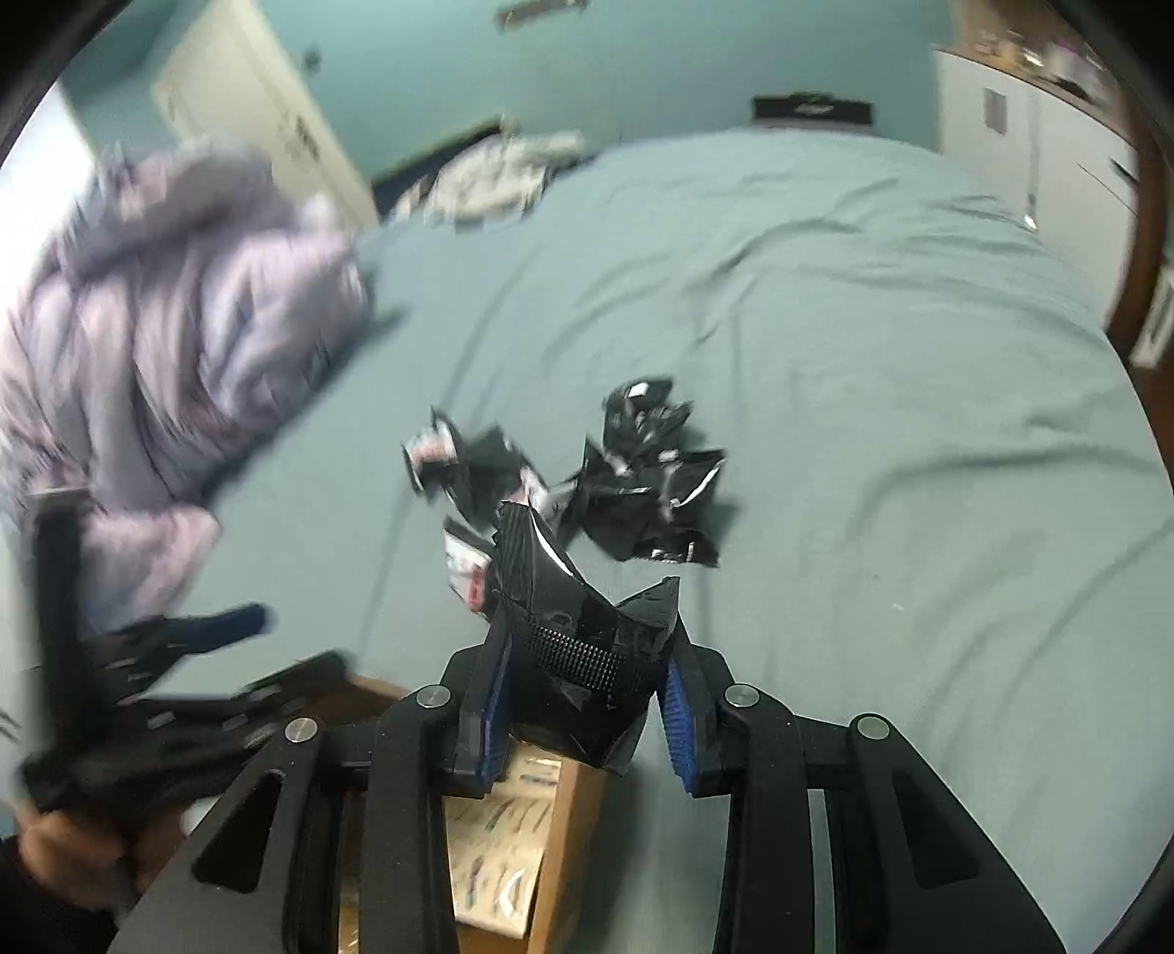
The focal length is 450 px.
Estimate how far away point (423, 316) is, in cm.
50.3
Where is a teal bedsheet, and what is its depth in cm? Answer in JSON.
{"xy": [943, 494], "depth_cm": 21.4}
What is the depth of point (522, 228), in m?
0.564
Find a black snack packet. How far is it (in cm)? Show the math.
Position in the image: (642, 425)
Endpoints: (604, 429), (691, 405)
Size in pixels = sqrt((691 - 604)**2 + (429 - 405)**2) = 90 px
Physical size ~ 5.8 cm
Depth = focal length * physical size / size in pixels = 450 * 5.8 / 90 = 29.0 cm
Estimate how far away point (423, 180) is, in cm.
144.6
